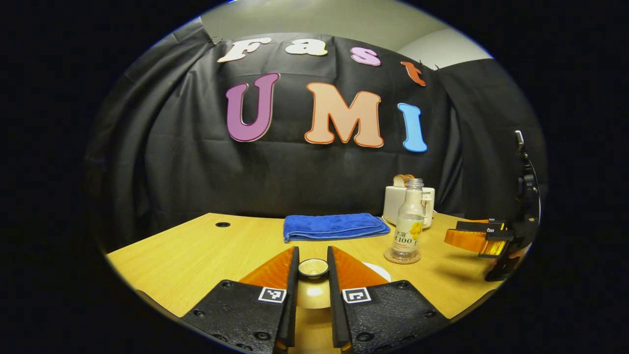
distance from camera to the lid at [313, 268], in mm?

I'd estimate 107 millimetres.

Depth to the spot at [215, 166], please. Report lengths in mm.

Close to 556 millimetres.

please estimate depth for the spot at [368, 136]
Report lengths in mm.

617 millimetres, roughly.

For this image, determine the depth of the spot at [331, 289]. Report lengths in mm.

Roughly 76 millimetres from the viewpoint.

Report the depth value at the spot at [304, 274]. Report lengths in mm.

Maybe 99 millimetres.

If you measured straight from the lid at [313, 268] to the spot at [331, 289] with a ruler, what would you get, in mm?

33 millimetres

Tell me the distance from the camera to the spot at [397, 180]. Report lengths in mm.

542 millimetres.

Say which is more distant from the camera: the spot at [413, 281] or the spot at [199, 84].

The spot at [199, 84] is farther.

